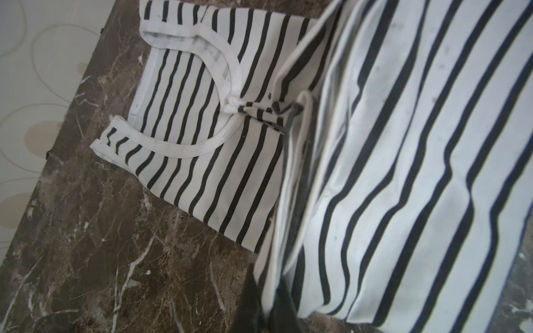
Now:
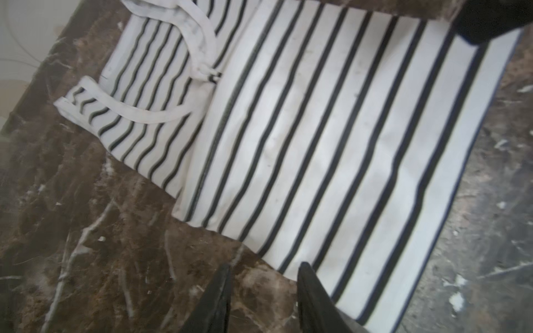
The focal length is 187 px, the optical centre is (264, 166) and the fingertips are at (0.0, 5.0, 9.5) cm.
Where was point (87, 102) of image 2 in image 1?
[121, 142]
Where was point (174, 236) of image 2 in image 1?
[219, 267]
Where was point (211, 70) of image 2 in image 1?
[240, 101]
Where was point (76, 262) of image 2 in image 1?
[128, 295]
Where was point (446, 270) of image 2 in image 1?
[513, 296]
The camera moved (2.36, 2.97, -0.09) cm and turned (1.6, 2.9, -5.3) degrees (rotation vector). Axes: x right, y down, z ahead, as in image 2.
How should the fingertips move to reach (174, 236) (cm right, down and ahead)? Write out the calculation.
Match in image 1: (219, 267)
Lens distortion: small
Without the rotation = (219, 267) rotated by (-1.6, -2.9, 5.3) degrees = (198, 270)
Parallax in y = 270 - 236 = 34 px
Pixels from centre = 270 - 166 = 104 px
Depth = (focal length * move down - pixels from centre * move ahead) / parallax = (187 * 2.97 - 104 * (-0.09)) / 34 = (555.39 - (-9.36)) / 34 = 564.75 / 34 = 16.6 cm
Right of the camera: about -8.0 cm
Down from the camera: about 5.8 cm
From the fingertips = (right, down, depth) - fingertips = (-8.0, 5.8, 16.6) - (0.0, 5.0, 9.5) = (-8.0, 0.8, 7.1) cm
Is that point where the fingertips would close? no
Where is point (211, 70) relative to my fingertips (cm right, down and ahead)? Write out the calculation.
Match in image 1: (240, 101)
Lens distortion: small
Without the rotation = (240, 101) rotated by (-1.6, -2.9, 5.3) degrees = (236, 104)
Parallax in y = 104 - 70 = 34 px
Pixels from centre = 104 - 166 = -62 px
Depth = (focal length * move down - pixels from centre * move ahead) / parallax = (187 * 2.97 - (-62) * (-0.09)) / 34 = (555.39 - 5.58) / 34 = 549.81 / 34 = 16.2 cm
Right of the camera: about -4.5 cm
Down from the camera: about -7.7 cm
From the fingertips = (right, down, depth) - fingertips = (-4.5, -7.7, 16.2) - (0.0, 5.0, 9.5) = (-4.5, -12.7, 6.7) cm
Is that point where the fingertips would close? no
